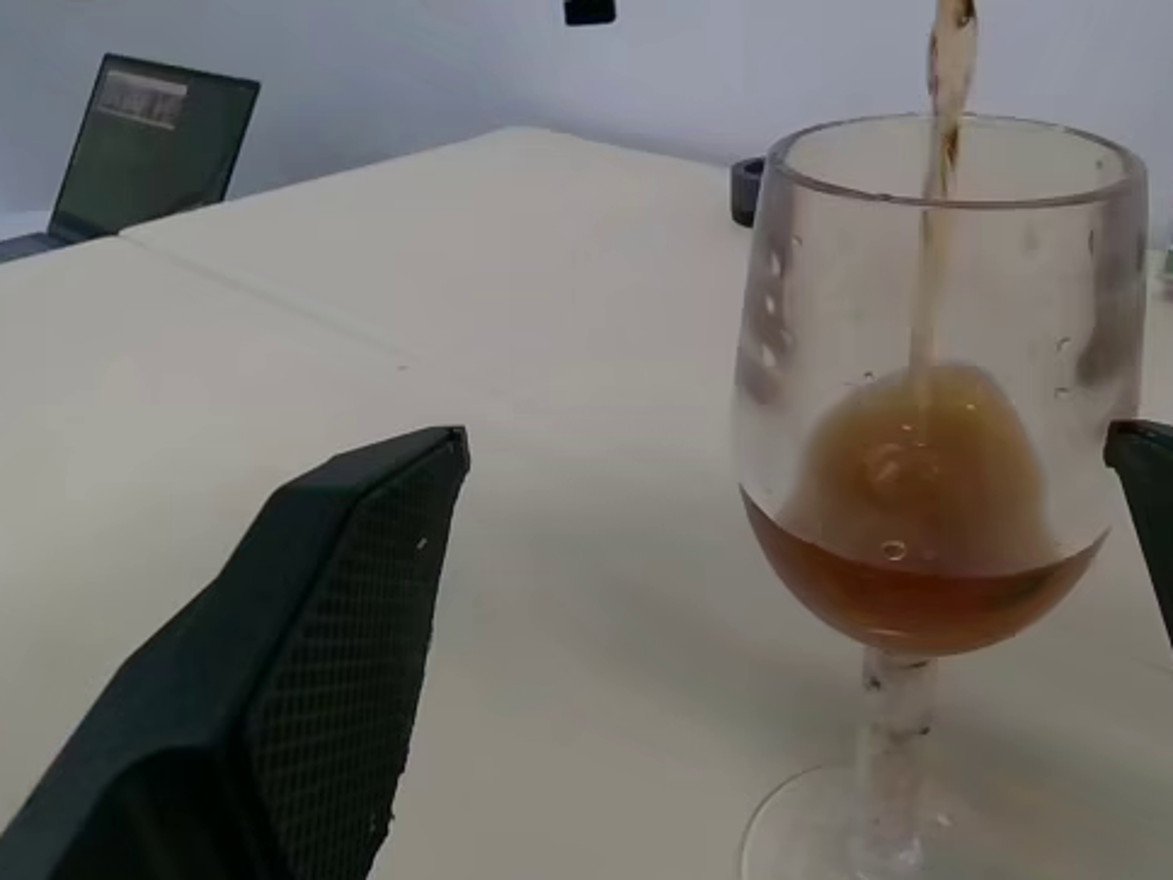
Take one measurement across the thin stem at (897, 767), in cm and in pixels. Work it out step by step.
True size ≈ 1.5 cm
Edges: (859, 765), (922, 769)
Size in the image = sqrt((922 - 859)^2 + (769 - 765)^2) = 63 px
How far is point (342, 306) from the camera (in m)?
0.556
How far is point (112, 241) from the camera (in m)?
0.690
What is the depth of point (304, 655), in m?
0.064
